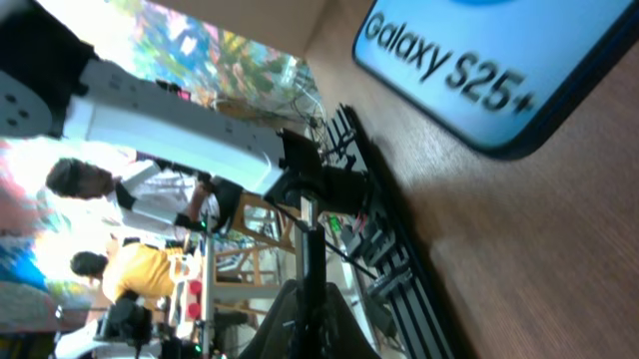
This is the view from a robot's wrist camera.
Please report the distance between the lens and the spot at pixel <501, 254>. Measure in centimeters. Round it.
Approximately 28 cm
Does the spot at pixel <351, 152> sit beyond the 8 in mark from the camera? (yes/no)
Yes
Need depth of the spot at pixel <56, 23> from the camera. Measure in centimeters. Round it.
Approximately 26 cm
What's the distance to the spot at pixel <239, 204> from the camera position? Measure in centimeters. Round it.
Approximately 176 cm
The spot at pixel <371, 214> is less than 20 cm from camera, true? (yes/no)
No
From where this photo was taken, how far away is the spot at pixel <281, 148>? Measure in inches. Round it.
Approximately 14 in
